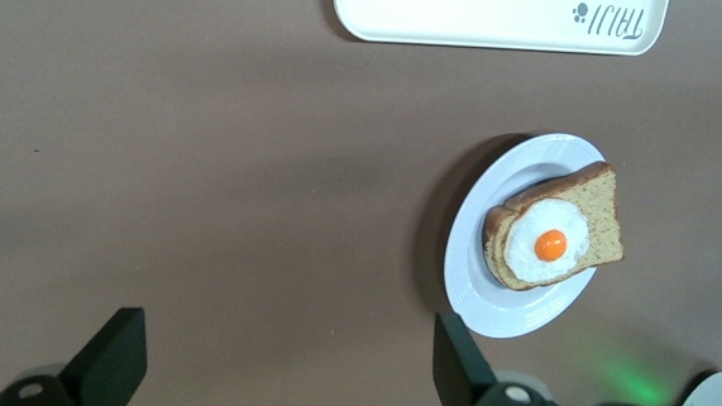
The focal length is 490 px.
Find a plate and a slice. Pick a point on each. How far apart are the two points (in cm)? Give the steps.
Plate: pixel (496, 311), depth: about 50.1 cm
Slice: pixel (588, 189), depth: about 48.1 cm
Offset across the image: about 15.3 cm
Depth offset = 50.1 - 48.1 = 2.0 cm
Distance = sqrt(offset across the image^2 + depth offset^2) = sqrt(15.3^2 + 2.0^2) = 15.4 cm
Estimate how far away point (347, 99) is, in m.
0.407
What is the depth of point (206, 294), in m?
0.404
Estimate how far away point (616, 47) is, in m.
0.507
